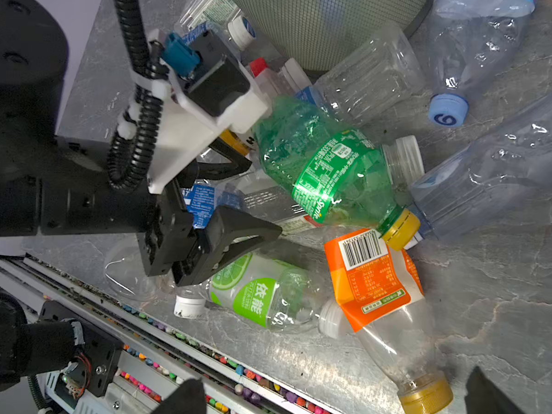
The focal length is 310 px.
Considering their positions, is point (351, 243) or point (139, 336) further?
point (139, 336)

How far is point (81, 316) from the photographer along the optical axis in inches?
20.80

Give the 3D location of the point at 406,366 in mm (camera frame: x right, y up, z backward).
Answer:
(103, -118, -225)

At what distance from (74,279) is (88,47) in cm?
43.6

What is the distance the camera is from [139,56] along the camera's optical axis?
6.46 inches

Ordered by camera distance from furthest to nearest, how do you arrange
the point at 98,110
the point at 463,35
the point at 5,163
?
the point at 98,110
the point at 463,35
the point at 5,163

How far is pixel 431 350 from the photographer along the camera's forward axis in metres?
0.231

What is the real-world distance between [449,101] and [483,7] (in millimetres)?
85

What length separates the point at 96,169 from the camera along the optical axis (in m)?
0.204

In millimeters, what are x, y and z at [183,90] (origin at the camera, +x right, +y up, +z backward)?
(-48, 60, -186)

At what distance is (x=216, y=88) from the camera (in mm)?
190

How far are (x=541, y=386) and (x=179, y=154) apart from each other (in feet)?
1.007

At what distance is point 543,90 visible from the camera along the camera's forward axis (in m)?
0.239

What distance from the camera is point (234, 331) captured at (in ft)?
1.216

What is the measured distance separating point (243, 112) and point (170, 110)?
0.041 meters

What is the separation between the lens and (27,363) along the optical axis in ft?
1.488

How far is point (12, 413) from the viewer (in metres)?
0.575

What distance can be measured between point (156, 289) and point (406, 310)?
0.345m

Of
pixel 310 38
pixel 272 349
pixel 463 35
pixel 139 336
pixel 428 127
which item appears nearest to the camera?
pixel 463 35

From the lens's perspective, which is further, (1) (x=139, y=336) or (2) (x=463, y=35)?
(1) (x=139, y=336)

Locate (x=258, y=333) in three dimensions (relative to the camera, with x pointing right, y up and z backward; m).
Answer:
(-0.016, -0.132, -0.352)

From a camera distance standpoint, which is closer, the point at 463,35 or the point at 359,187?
the point at 359,187

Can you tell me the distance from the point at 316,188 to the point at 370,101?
12.6cm
